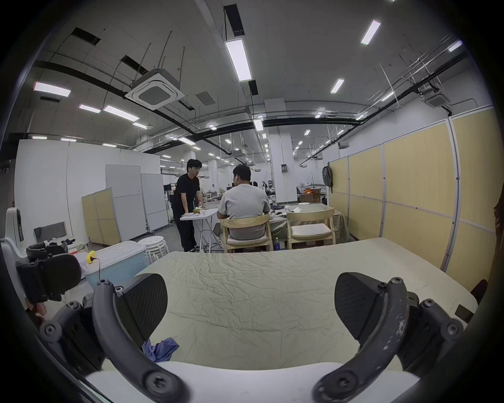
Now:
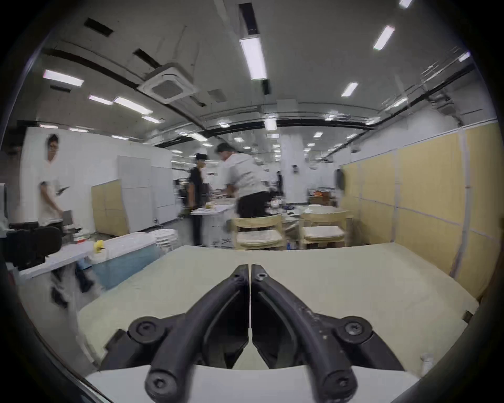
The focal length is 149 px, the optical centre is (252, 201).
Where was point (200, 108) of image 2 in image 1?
[189, 112]
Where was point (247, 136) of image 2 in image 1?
[236, 137]
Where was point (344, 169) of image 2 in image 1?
[331, 166]
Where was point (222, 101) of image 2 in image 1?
[210, 104]
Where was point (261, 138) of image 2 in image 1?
[251, 138]
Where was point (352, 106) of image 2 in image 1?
[340, 102]
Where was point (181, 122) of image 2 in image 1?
[170, 127]
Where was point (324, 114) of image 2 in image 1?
[312, 112]
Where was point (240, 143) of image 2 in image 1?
[229, 144]
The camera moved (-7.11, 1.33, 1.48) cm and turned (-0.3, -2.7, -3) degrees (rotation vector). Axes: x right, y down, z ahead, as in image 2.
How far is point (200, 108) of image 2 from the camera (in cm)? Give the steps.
Match in image 1: (189, 112)
Lens distortion: too large to triangulate
Depth by eye: about 643.3 cm
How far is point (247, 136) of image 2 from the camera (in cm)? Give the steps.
Match in image 1: (236, 137)
Lens distortion: too large to triangulate
Depth by eye: about 815.3 cm
